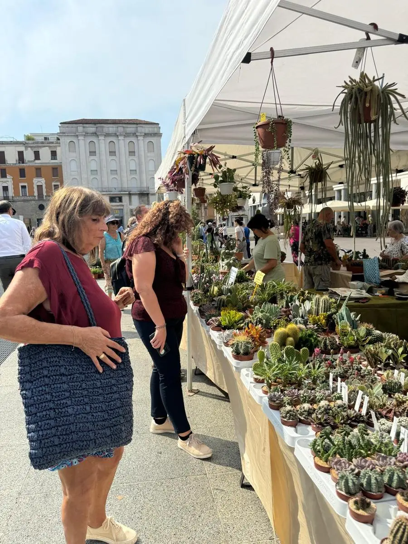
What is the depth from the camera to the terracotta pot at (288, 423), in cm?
144.5
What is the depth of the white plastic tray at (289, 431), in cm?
142.6
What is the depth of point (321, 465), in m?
1.18
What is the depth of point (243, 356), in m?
2.15
